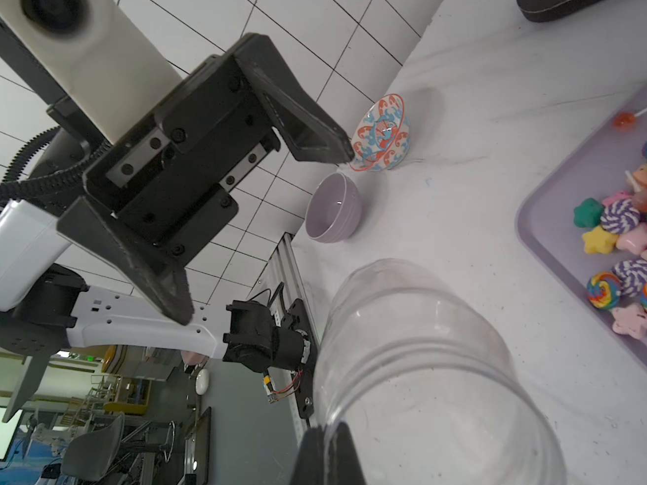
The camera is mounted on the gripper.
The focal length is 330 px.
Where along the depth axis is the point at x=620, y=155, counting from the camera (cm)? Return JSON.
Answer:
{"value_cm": 28.4}
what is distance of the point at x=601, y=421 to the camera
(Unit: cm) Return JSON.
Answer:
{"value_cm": 23.8}
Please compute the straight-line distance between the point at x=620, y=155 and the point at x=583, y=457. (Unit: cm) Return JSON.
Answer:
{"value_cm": 23.1}
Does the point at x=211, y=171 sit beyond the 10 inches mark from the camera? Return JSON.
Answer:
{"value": false}
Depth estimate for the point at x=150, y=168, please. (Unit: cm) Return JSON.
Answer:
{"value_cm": 18.5}
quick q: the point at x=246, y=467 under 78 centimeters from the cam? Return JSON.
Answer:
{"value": true}
